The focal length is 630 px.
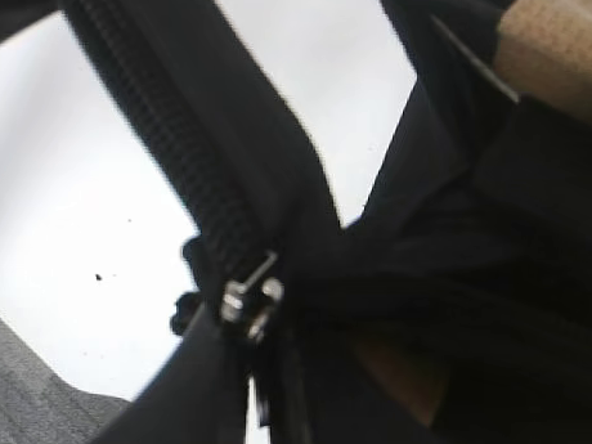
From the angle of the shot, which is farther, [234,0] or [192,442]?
[234,0]

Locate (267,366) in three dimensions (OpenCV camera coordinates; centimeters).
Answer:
(-0.5, 2.3, 10.3)

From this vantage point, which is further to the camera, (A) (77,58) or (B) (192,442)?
(A) (77,58)

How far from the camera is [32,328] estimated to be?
41.4 cm

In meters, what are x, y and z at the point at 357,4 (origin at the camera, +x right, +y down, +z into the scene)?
(0.031, -0.109, 0.314)

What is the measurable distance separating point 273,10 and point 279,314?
266mm

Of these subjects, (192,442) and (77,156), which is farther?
(77,156)

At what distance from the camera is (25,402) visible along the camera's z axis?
1.321 m

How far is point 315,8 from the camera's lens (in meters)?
0.323

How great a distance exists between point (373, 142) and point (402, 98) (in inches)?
0.99

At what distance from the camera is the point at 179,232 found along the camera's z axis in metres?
0.363

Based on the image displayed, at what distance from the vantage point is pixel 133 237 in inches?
14.89

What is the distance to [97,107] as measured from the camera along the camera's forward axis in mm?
385

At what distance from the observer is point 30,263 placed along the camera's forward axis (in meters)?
0.414

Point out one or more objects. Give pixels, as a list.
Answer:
- black zip track [148,99]

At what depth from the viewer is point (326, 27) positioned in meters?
0.321

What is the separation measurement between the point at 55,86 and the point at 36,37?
0.118 ft

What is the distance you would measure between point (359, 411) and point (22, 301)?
15.39 inches
